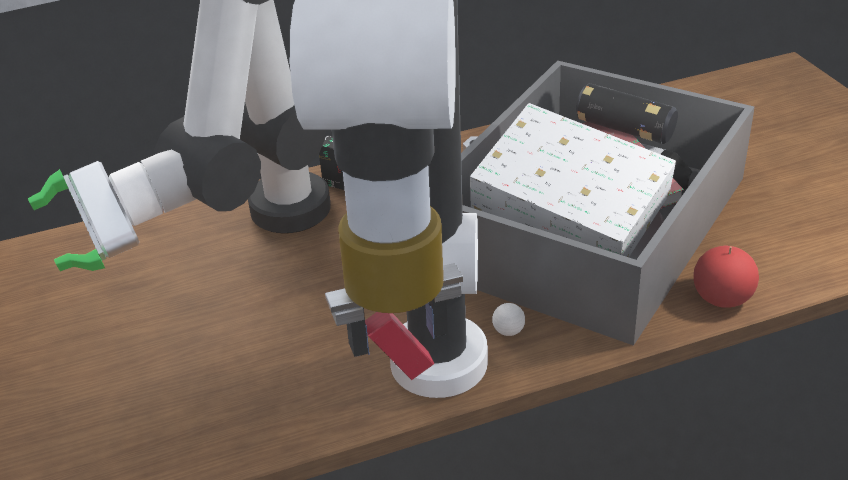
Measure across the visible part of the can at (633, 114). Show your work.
Real size ≈ 14.0 cm
Opposite edges: (578, 98), (674, 127)
Size in pixels = √((674 - 578)² + (127 - 98)²) = 100 px
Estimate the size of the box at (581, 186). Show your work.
Real size ≈ 22.2 cm
Opposite edges: (490, 151), (654, 215)
Size in pixels = √((654 - 490)² + (215 - 151)²) = 176 px
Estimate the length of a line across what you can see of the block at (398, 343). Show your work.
Real size ≈ 2.5 cm
Opposite edges: (387, 355), (409, 332)
Size in pixels = √((409 - 387)² + (355 - 332)²) = 32 px
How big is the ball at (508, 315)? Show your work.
Real size ≈ 3.8 cm
Opposite edges: (508, 303), (508, 335)
Size in pixels = 335 - 303 = 32 px
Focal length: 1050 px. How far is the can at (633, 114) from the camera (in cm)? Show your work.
Depth = focal length · real size / size in pixels = 1050 · 14.0 / 100 = 147.0 cm
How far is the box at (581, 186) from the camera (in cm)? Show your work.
Depth = focal length · real size / size in pixels = 1050 · 22.2 / 176 = 132.4 cm
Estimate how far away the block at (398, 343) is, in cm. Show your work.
Depth = focal length · real size / size in pixels = 1050 · 2.5 / 32 = 82.0 cm
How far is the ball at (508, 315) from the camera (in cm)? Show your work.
Depth = focal length · real size / size in pixels = 1050 · 3.8 / 32 = 124.7 cm
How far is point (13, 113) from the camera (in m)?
3.434
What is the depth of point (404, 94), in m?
0.632
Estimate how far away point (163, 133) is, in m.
1.253
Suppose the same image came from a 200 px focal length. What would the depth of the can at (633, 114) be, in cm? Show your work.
Depth = focal length · real size / size in pixels = 200 · 14.0 / 100 = 28.0 cm
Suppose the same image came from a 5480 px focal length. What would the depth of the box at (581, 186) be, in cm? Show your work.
Depth = focal length · real size / size in pixels = 5480 · 22.2 / 176 = 691.2 cm
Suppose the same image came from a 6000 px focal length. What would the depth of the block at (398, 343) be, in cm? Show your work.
Depth = focal length · real size / size in pixels = 6000 · 2.5 / 32 = 468.8 cm
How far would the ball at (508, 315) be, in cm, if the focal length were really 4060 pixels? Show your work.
Depth = focal length · real size / size in pixels = 4060 · 3.8 / 32 = 482.1 cm
